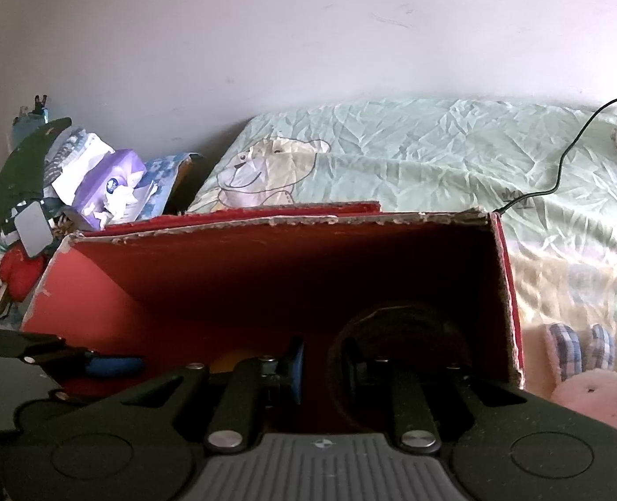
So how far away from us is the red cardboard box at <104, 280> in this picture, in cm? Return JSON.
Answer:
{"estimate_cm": 25.6}
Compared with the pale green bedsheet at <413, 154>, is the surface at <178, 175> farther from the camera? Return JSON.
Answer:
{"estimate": true}
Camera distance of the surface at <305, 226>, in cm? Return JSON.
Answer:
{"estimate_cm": 15.6}
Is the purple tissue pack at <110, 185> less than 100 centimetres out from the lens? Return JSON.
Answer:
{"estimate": true}
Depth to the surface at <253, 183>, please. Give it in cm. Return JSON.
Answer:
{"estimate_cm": 41.4}
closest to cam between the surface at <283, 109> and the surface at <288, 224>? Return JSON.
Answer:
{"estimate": "surface at <288, 224>"}
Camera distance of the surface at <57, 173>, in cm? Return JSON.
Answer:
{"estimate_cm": 46.9}
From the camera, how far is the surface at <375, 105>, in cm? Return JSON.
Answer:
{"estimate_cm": 47.1}
